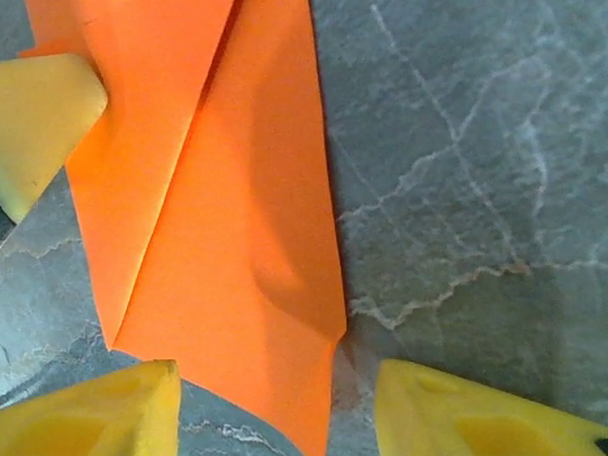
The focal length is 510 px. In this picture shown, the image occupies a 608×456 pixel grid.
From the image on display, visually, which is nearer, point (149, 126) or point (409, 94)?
point (409, 94)

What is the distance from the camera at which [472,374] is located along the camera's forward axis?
3.32 inches

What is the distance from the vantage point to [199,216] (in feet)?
0.381

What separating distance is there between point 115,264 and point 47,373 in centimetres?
9.7

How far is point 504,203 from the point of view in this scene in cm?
7.3

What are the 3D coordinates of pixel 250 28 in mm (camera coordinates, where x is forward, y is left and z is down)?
(91, 10, -37)

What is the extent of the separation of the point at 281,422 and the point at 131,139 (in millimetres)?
76

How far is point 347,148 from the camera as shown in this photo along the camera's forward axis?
0.086 meters

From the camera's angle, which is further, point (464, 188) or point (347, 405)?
point (347, 405)

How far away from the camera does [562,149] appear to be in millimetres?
66

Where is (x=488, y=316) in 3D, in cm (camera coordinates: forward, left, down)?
(8.0, -2.8, 1.3)

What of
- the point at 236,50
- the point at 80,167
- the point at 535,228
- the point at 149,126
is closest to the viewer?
the point at 535,228

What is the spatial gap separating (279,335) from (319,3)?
6.7 cm

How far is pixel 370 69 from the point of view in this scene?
79mm

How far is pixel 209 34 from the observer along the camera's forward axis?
98 mm

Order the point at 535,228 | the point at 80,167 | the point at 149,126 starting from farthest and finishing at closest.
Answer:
the point at 80,167 → the point at 149,126 → the point at 535,228

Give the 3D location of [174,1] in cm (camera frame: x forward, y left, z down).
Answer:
(10.2, 2.7, -4.7)

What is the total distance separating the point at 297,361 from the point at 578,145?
0.069 meters

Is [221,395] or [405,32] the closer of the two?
[405,32]

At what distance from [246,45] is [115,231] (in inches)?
2.87

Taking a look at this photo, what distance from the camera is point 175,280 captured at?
0.129m

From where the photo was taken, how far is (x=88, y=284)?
0.537ft

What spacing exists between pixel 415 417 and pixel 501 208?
0.104ft
